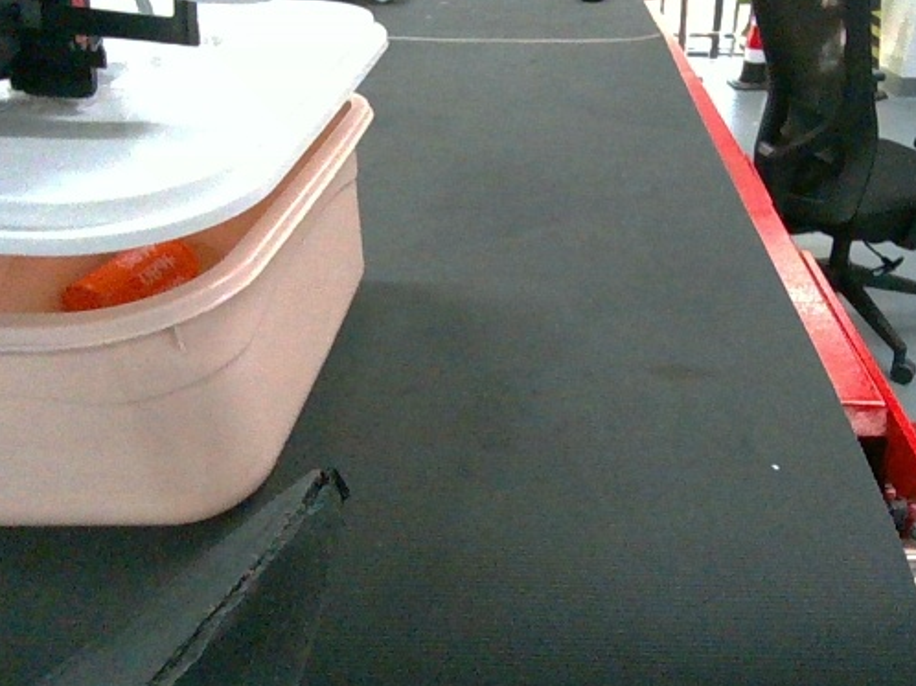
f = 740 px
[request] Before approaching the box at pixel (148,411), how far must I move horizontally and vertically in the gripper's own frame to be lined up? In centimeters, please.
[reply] Left by 18.8 cm and down by 11.6 cm
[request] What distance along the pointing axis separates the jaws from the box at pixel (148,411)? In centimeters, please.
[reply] Approximately 16.9 cm
